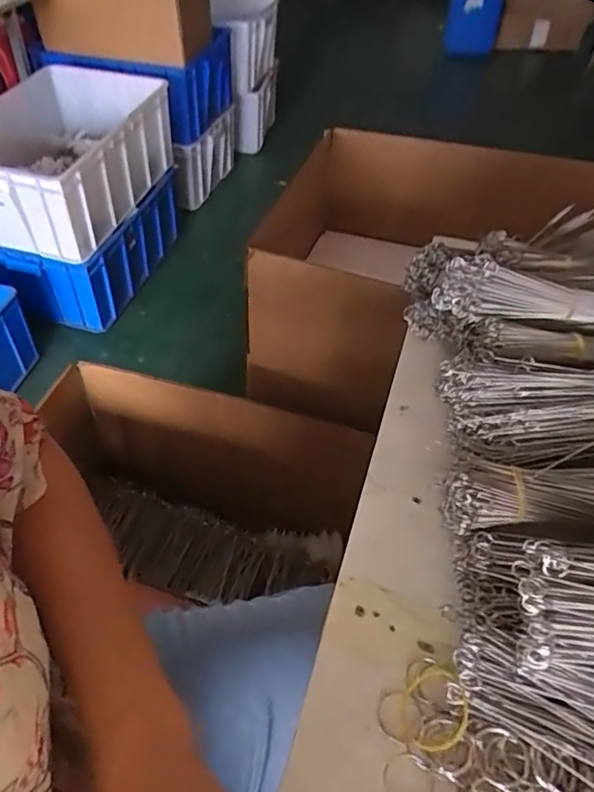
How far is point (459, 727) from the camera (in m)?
0.286
